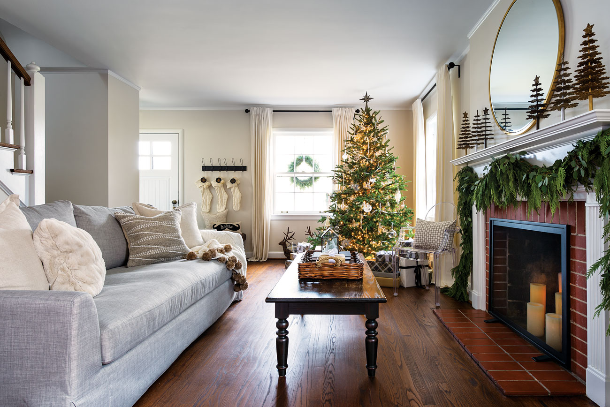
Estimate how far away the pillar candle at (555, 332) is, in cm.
219.9
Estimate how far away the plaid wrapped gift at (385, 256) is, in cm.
420.7
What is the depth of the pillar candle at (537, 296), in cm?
241.2
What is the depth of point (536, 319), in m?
2.400
